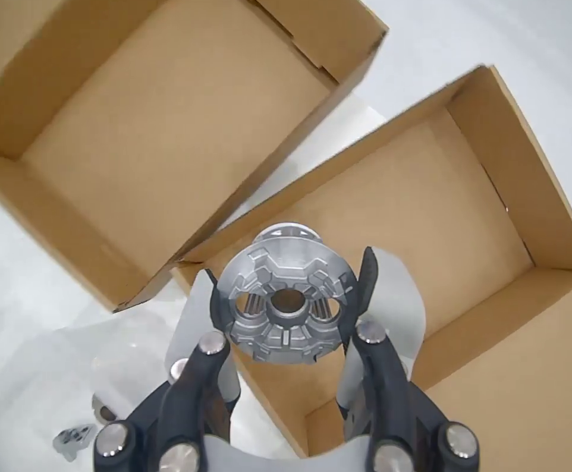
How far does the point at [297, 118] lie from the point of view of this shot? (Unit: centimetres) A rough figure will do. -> 30 cm
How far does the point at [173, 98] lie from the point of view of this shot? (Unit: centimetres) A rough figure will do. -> 30 cm
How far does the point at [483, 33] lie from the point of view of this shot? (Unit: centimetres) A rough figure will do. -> 32 cm
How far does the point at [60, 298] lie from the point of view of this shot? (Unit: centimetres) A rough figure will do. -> 31 cm
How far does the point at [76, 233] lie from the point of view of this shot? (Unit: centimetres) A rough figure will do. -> 28 cm
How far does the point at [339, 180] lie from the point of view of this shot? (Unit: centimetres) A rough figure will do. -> 30 cm
